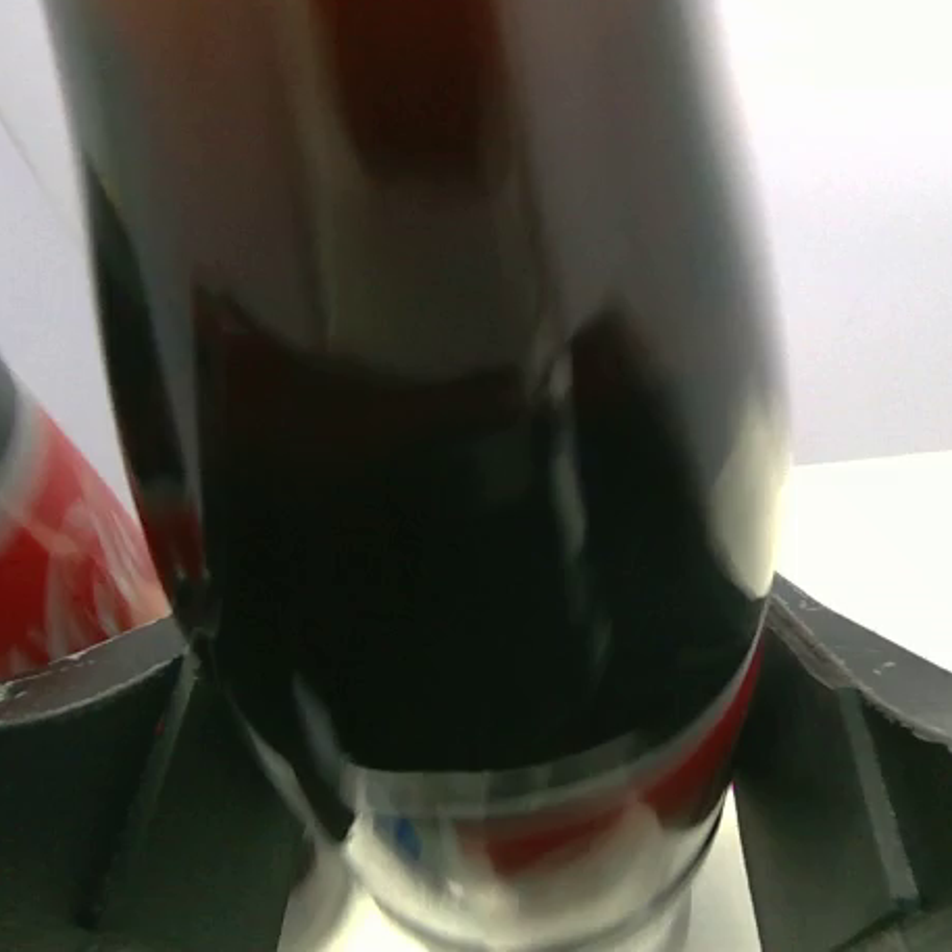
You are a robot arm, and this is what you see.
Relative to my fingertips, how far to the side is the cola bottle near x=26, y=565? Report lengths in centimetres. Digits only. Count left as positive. 6.1
